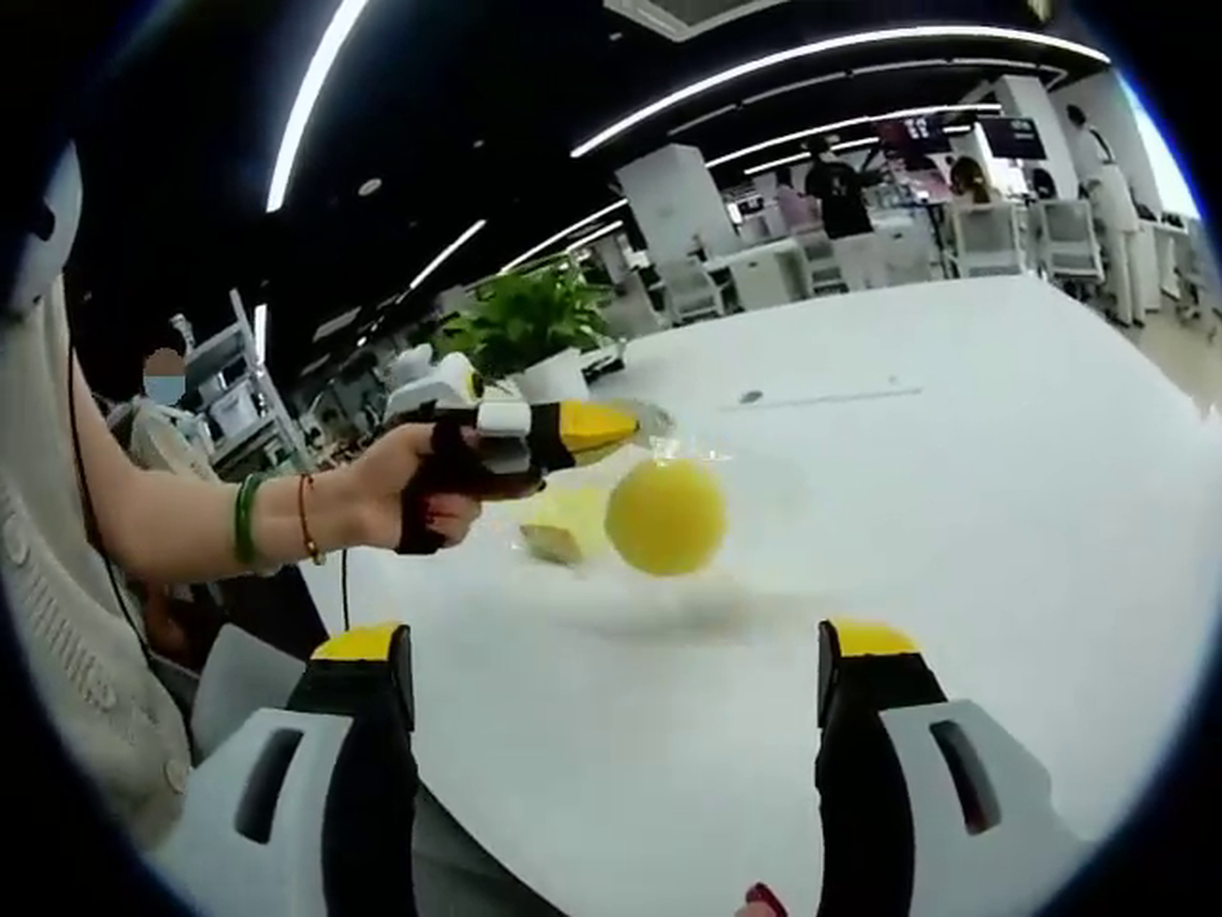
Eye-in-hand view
Zoomed in at the top of this image and scrolling down, which of the round yellow block at (669, 505) or the plant at (537, 314) comes into view first? the plant
Discarding the one that sits lower in the picture, which of the plant at (537, 314) or the round yellow block at (669, 505) is kept? the plant
